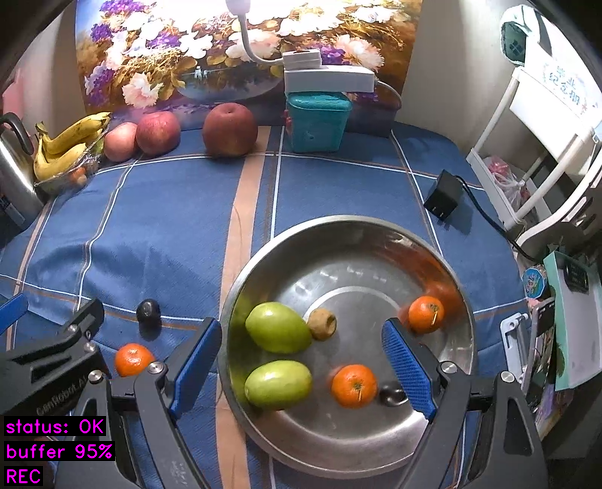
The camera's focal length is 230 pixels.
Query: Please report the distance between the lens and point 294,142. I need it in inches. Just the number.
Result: 11.5
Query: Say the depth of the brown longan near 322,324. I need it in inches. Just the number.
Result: 7.0
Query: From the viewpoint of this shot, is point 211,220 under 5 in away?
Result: nope
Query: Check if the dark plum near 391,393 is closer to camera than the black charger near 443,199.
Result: yep
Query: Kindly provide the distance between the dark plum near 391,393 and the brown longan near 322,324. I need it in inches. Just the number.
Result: 3.4
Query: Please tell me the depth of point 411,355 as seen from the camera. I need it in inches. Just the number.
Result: 3.2
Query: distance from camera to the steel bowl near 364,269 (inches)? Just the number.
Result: 9.0
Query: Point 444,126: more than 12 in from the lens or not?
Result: yep
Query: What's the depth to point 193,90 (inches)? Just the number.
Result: 10.5
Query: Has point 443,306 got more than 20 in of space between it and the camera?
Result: nope
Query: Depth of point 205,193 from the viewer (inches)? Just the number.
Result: 9.9
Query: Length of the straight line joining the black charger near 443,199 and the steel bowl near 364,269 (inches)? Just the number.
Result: 5.9
